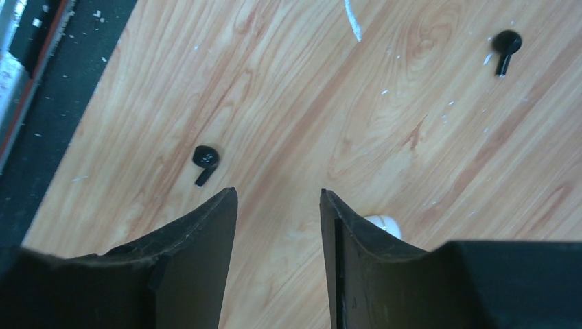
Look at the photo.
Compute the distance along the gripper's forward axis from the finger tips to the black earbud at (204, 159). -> 1.8 in
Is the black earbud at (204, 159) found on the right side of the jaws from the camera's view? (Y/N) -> N
